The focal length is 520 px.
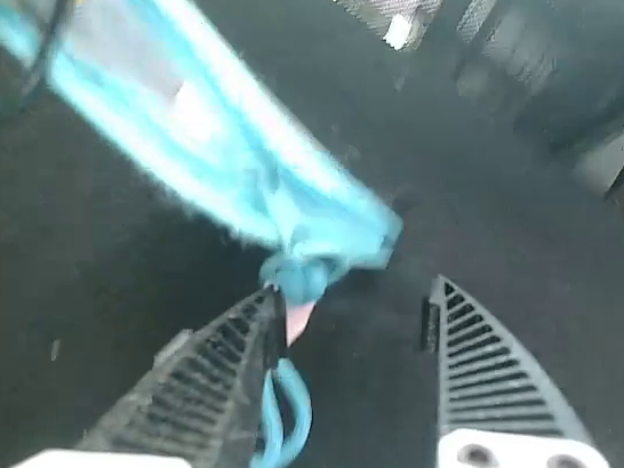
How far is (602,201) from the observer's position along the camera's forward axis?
0.428 metres

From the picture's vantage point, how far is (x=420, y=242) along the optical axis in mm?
330

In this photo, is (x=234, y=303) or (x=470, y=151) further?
(x=470, y=151)

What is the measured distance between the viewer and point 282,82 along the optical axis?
1.241 ft

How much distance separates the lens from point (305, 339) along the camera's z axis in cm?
26.2

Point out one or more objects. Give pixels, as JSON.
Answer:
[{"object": "blue zip-pull cord", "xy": [295, 275]}]

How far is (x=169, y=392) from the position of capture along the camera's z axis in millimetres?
95

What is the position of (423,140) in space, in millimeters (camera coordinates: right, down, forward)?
(86, -72, 395)

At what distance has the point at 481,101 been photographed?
45.9 cm

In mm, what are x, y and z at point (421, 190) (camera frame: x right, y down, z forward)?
(77, -31, 361)

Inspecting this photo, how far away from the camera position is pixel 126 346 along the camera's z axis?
0.761 feet

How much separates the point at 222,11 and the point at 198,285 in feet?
0.816

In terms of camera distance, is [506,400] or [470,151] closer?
[506,400]

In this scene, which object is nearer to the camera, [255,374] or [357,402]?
[255,374]

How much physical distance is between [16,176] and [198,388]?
8.40 inches

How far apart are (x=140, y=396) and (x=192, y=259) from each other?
0.579 ft

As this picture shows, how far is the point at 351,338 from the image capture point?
271mm

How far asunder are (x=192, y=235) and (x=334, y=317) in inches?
3.41
